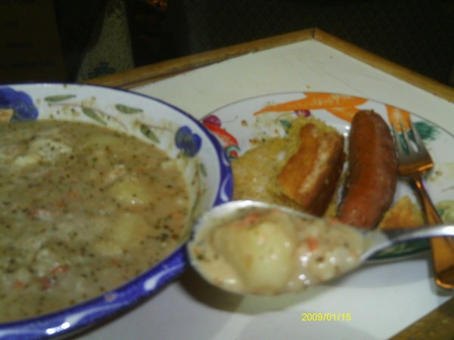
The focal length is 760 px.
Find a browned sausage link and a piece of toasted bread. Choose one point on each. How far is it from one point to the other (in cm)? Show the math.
Browned sausage link: pixel (369, 172), depth ≈ 59.9 cm
Piece of toasted bread: pixel (293, 168), depth ≈ 63.3 cm
Offset in the image plane ≈ 5.7 cm
Depth offset = 63.3 - 59.9 = 3.4 cm
Straight-line distance = √(offset in the image plane² + depth offset²) = √(5.7² + 3.4²) = 6.6 cm
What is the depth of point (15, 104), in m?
0.632
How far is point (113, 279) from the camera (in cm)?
50.5
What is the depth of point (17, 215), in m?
0.550
